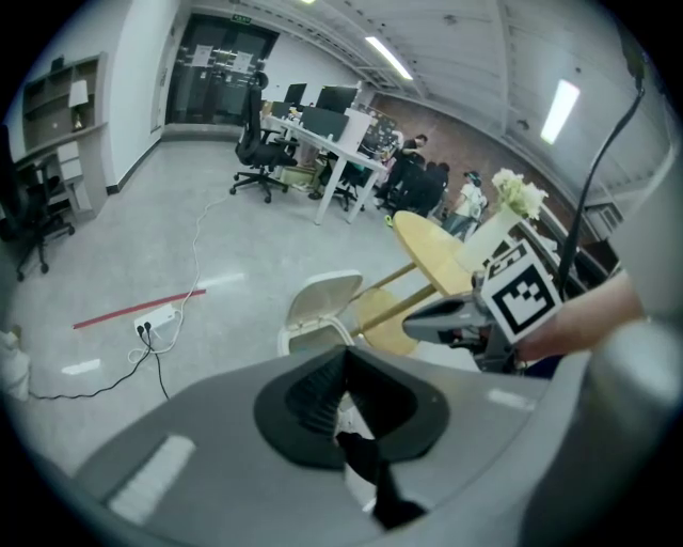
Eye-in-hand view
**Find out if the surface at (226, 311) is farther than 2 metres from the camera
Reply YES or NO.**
NO.

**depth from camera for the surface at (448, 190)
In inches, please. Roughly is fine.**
110 inches.

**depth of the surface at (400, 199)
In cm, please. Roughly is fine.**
240 centimetres.

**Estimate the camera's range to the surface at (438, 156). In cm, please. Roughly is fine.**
275 centimetres.

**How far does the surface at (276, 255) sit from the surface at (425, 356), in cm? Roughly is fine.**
130 centimetres.

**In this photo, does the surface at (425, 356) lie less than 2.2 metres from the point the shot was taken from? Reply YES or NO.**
YES.

